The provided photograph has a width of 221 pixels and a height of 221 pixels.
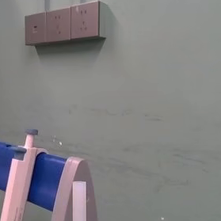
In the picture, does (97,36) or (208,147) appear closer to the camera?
(208,147)

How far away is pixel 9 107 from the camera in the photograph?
3.303ft

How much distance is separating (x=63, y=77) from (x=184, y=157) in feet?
1.28

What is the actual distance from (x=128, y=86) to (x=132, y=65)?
0.170 ft

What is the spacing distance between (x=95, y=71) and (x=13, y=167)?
472mm

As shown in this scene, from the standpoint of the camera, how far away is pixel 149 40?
29.39 inches

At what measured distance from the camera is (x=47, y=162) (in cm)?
40.9

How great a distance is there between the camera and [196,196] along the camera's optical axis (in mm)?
706

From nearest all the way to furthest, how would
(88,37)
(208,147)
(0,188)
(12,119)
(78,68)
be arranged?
(0,188) → (208,147) → (88,37) → (78,68) → (12,119)

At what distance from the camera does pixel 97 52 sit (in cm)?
81.9

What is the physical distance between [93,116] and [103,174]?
6.02 inches

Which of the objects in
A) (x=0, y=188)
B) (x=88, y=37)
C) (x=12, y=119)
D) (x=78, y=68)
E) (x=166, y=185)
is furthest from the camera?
(x=12, y=119)

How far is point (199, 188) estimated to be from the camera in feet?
2.30

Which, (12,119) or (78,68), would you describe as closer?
(78,68)

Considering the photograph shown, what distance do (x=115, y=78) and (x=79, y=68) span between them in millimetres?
115

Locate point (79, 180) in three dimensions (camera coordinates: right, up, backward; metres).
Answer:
(-0.038, -0.086, -0.381)

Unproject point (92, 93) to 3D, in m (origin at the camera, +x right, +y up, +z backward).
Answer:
(-0.050, 0.044, -0.833)

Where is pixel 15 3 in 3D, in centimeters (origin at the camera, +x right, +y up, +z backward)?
(-30.2, 34.2, -97.0)

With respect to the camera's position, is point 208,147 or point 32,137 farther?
point 208,147

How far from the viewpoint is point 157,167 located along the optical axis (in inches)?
29.42

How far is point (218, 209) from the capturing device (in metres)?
0.68

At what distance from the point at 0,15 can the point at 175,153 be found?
0.72 metres

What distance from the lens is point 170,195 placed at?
0.73m
